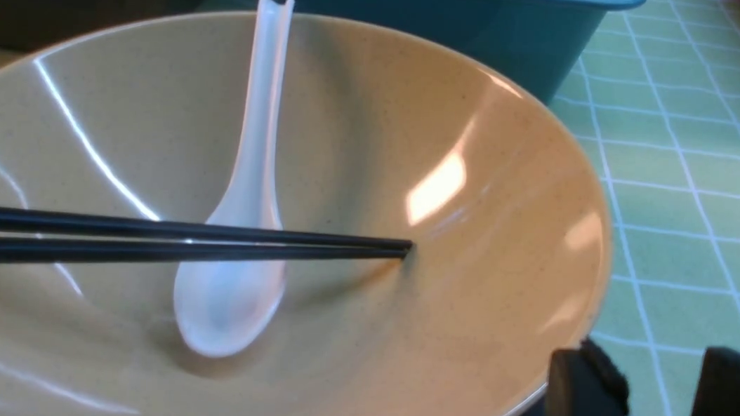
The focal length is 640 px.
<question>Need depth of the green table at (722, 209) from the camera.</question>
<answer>345 millimetres.</answer>
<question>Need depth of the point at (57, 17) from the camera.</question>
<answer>382 millimetres.</answer>
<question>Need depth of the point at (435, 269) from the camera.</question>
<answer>245 millimetres.</answer>
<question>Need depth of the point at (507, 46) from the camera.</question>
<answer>353 millimetres.</answer>
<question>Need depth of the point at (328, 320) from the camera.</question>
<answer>249 millimetres.</answer>
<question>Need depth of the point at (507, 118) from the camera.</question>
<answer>243 millimetres.</answer>
